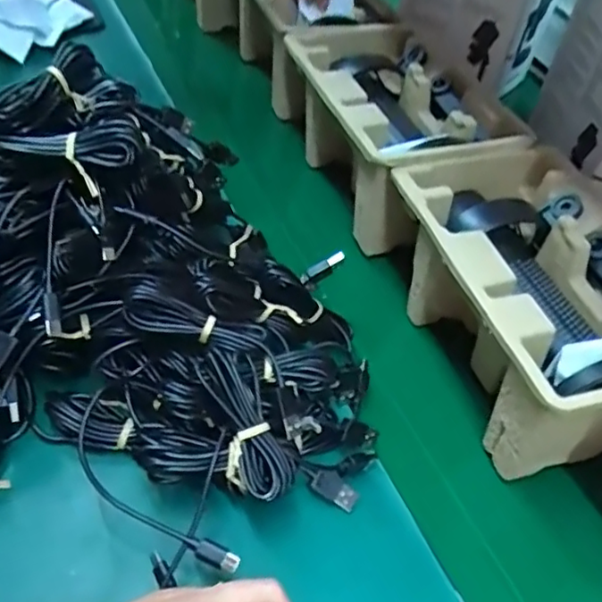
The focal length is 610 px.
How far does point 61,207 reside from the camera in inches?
14.46

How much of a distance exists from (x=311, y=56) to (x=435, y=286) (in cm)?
25.3

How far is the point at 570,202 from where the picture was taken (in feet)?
1.463

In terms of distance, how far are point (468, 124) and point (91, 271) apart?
1.051ft

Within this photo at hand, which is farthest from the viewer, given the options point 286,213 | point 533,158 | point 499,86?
point 499,86

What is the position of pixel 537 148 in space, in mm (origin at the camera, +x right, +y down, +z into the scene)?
(186, -120, 480)

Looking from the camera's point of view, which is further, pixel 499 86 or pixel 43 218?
pixel 499 86

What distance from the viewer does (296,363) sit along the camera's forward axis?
0.376 m

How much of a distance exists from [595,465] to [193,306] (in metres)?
0.288

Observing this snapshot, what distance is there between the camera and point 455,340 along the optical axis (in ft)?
1.609

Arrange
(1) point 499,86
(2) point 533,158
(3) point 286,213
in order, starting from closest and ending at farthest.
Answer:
(2) point 533,158 < (3) point 286,213 < (1) point 499,86

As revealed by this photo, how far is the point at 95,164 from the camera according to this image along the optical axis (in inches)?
14.71

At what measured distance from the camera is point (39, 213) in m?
0.366

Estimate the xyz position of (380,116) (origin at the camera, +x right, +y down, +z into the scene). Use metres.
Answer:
(0.064, -0.148, 0.490)

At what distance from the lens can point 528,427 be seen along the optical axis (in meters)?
0.355

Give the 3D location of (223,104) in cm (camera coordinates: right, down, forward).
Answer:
(-9.9, -25.2, 78.2)

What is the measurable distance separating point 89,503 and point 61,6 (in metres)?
0.665

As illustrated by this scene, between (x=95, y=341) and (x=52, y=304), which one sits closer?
(x=52, y=304)

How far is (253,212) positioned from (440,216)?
286 millimetres

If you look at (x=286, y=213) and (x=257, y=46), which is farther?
(x=257, y=46)

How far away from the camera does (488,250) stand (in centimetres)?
39.0

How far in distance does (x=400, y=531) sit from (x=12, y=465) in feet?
0.776

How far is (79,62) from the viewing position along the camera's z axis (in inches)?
16.49
